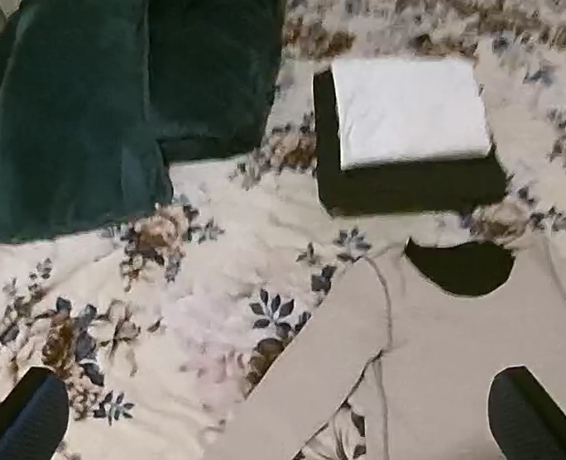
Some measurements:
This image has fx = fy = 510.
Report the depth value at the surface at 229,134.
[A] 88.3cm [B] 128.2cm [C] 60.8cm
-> A
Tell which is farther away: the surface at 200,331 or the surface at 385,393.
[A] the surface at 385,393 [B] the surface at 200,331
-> B
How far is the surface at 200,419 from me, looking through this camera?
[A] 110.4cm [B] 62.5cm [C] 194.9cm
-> B
